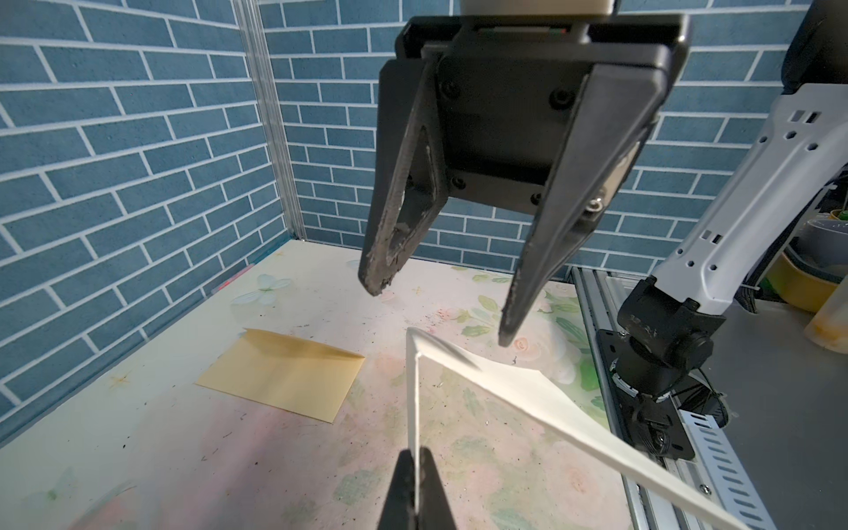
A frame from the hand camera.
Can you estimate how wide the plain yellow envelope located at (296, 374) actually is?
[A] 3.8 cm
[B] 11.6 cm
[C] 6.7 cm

[B] 11.6 cm

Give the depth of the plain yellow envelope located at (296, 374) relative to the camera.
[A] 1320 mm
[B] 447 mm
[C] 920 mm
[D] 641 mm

[B] 447 mm

